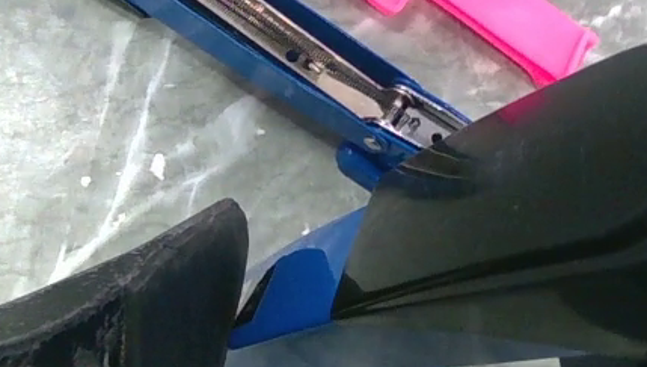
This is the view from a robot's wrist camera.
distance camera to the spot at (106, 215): 8 in
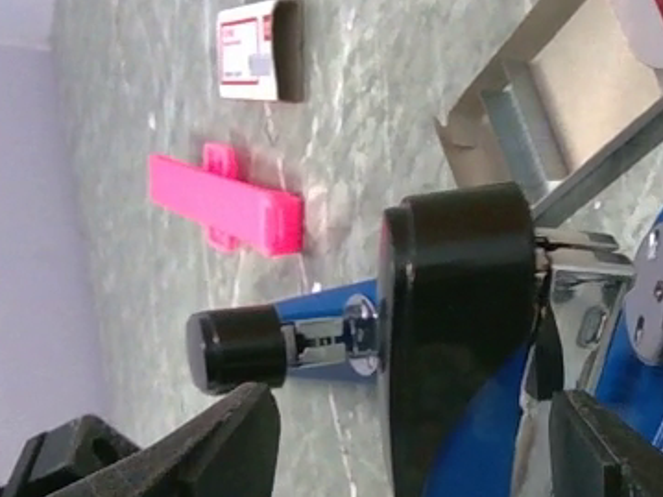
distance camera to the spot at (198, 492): 4 in
